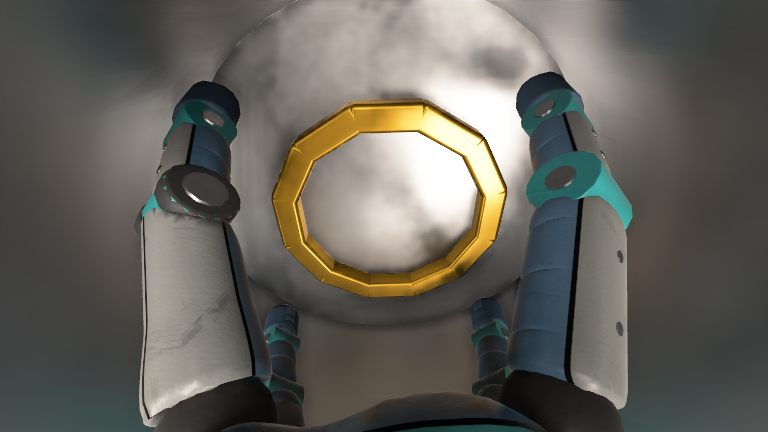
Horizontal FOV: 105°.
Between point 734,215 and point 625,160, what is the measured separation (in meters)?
0.036

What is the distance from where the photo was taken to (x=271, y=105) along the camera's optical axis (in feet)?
0.371

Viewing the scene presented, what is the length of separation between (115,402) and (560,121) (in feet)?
0.478

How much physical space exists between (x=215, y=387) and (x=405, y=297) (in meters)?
0.139

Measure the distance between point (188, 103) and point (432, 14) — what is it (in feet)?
0.259

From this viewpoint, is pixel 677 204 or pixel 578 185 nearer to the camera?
pixel 578 185

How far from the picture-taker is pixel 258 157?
0.124 meters

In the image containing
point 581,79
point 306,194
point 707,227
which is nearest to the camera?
point 707,227

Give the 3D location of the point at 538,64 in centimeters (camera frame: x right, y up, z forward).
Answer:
(5.5, 5.4, 10.7)

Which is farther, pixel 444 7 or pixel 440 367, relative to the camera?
pixel 440 367

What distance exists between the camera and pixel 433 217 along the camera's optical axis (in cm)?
14.3

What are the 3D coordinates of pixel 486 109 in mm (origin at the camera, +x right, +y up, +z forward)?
(40, 41, 116)

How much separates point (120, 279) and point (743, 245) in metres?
0.168

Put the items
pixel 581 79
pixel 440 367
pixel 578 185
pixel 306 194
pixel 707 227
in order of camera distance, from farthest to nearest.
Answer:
pixel 440 367 > pixel 306 194 > pixel 581 79 > pixel 707 227 > pixel 578 185

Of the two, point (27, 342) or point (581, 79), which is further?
point (581, 79)

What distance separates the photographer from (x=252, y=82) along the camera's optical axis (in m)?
0.108

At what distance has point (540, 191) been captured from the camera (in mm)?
63

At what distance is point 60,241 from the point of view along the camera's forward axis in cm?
7.0

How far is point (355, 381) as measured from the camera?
0.157 metres

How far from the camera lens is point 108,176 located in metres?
0.078

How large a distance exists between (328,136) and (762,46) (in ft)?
0.330

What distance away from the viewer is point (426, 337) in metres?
0.178

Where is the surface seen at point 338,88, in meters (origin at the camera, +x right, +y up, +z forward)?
(-0.017, 0.047, 0.110)
